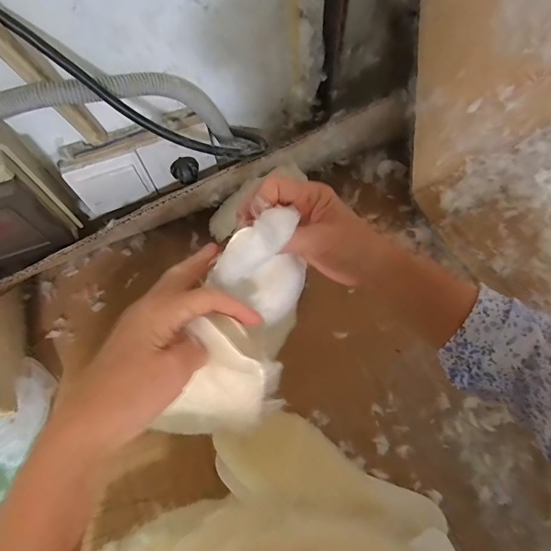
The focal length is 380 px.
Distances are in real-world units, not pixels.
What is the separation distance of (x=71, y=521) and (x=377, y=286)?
256mm

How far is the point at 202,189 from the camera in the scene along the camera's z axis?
0.454 m

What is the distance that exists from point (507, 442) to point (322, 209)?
355mm

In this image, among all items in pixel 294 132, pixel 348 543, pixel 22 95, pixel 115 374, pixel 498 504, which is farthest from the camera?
pixel 294 132

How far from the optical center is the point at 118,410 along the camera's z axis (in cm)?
20.8

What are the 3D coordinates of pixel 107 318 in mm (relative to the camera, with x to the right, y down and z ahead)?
(-238, 60, 542)

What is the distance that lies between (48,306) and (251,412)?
42.5 cm

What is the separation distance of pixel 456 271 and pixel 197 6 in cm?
41.4

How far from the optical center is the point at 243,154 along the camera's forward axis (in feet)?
1.352

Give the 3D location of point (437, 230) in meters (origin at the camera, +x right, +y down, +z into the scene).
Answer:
(0.218, -0.061, 0.517)

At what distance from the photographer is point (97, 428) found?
203 millimetres

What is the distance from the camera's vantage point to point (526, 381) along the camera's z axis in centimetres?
30.8

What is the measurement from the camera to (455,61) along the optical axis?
1.431 ft

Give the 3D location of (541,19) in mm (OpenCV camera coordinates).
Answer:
(305, -294, 441)

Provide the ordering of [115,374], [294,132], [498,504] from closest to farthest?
[115,374]
[498,504]
[294,132]

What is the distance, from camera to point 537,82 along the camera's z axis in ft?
1.637

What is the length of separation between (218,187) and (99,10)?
19.8 centimetres

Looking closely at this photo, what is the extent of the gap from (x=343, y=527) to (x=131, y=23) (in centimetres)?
48.0

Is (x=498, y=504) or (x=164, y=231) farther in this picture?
(x=164, y=231)

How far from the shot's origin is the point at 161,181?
506mm

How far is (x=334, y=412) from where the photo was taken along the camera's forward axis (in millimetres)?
462

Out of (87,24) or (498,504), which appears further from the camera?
(498,504)

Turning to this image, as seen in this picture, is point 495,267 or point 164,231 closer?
point 495,267
